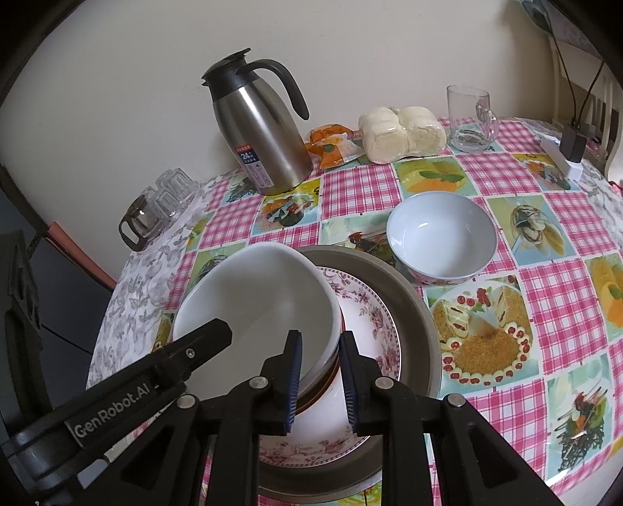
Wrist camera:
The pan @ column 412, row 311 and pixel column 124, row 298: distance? Approx. 631mm.
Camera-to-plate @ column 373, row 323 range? Approx. 193mm.
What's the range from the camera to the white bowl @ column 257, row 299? Approx. 178mm.
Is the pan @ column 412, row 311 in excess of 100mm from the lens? Yes.
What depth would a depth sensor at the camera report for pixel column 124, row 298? Approx. 461mm.
